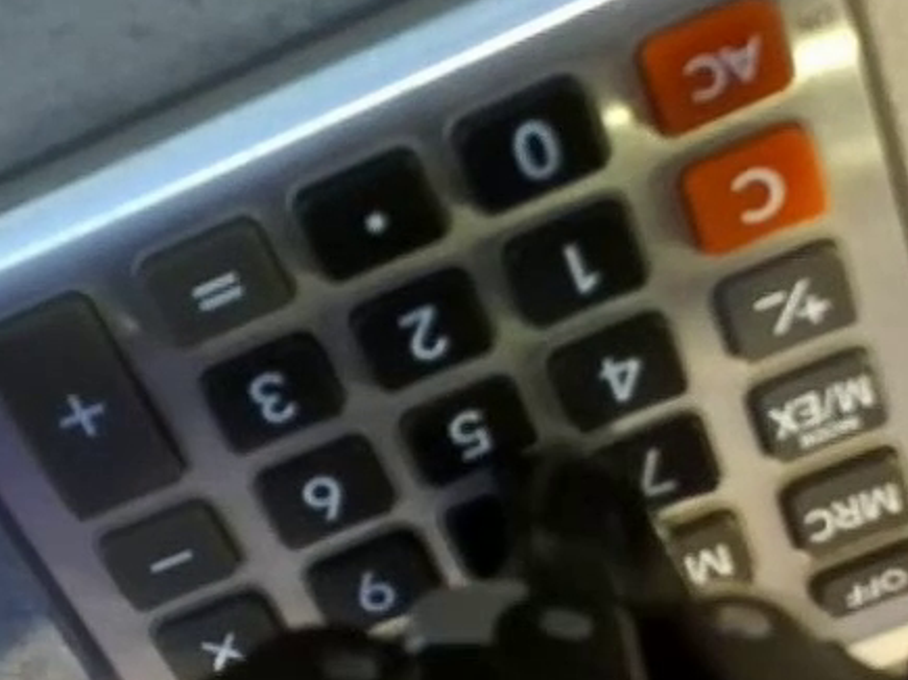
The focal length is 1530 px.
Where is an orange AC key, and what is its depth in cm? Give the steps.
Location: (719, 65)
Edge pixels: (646, 93), (784, 32)
Size in pixels = sqrt((784 - 646)**2 + (93 - 32)**2) = 151 px
Actual size ~ 1.4 cm
Distance from the camera = focal length * actual size / size in pixels = 1530 * 1.4 / 151 = 14.2 cm
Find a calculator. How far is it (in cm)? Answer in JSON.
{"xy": [479, 247], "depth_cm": 15.5}
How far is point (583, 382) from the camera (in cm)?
16.3
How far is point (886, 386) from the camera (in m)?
0.167
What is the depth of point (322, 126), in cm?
14.8
